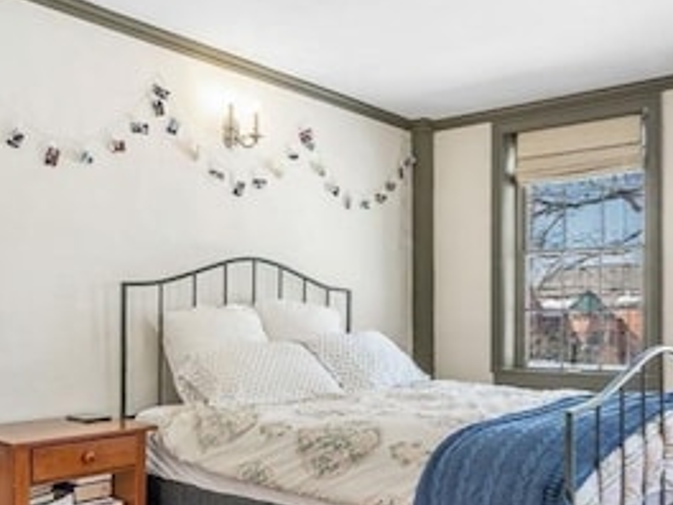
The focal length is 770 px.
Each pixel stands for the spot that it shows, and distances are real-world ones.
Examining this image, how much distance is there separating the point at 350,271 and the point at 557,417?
240cm

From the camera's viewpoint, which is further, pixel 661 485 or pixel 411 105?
pixel 411 105

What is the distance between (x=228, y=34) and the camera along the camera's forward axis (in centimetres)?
376

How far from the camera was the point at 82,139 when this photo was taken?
134 inches

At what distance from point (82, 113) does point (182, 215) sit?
649 millimetres

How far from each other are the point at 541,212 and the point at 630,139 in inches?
28.1

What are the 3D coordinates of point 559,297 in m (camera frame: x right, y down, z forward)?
(1.39, 0.29, 4.68)

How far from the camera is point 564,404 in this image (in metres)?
2.89

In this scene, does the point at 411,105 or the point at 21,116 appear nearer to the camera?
the point at 21,116

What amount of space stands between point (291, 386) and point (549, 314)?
2.08 meters

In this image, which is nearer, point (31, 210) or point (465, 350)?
point (31, 210)

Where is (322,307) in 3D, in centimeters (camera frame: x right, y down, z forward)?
(-7, 31, 415)

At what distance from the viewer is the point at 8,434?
2.75 metres

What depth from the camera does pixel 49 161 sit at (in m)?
3.25

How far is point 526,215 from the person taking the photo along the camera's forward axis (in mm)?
4900

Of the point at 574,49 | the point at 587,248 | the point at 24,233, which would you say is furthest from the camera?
the point at 587,248

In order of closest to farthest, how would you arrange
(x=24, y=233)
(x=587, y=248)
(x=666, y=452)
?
1. (x=666, y=452)
2. (x=24, y=233)
3. (x=587, y=248)

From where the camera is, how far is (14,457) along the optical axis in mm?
2595

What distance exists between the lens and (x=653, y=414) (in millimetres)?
2419

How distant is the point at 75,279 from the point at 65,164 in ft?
1.57

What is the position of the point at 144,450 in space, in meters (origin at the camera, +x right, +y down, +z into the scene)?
(-0.74, 0.77, 2.94)

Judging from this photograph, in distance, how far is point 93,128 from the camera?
3439 millimetres

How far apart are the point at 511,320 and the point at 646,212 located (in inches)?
42.0
